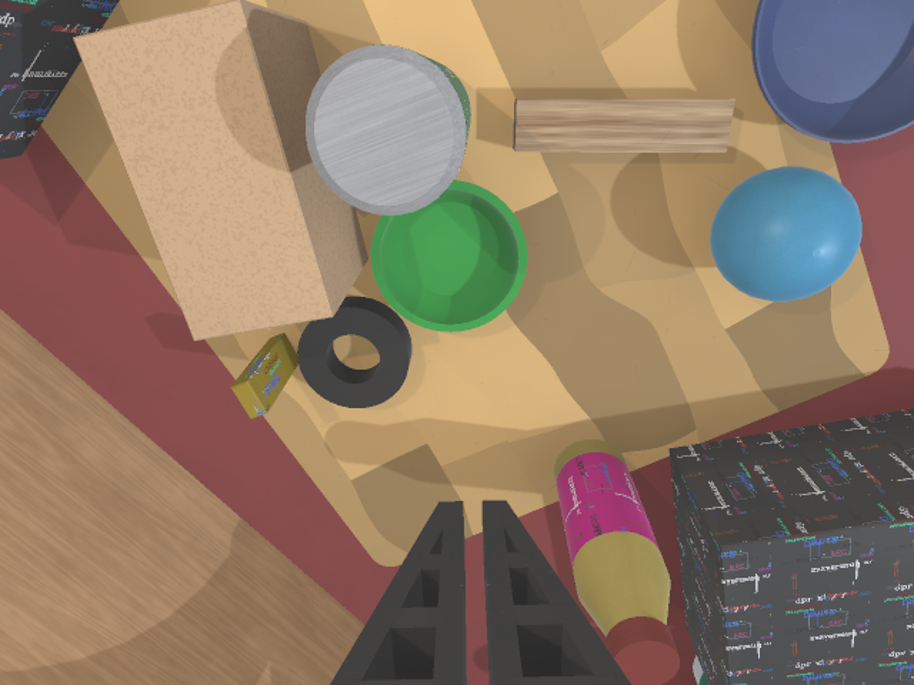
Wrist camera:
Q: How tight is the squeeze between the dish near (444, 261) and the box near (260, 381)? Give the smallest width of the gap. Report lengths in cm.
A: 7
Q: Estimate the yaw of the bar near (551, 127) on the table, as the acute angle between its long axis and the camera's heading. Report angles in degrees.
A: 86
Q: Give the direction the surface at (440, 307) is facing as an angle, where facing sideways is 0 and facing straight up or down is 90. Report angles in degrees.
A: 32
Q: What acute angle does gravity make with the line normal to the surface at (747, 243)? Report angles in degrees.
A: 51
